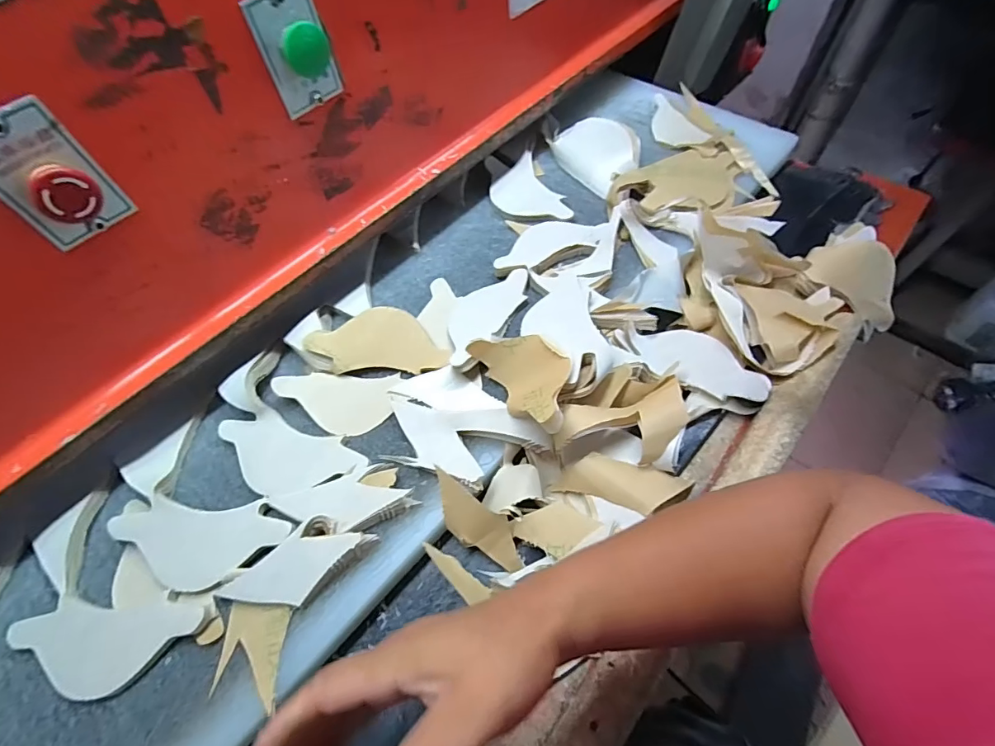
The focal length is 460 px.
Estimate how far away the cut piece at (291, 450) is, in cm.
46.8
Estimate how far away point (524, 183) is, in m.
0.65
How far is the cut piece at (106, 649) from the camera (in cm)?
40.0
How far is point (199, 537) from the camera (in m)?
0.42
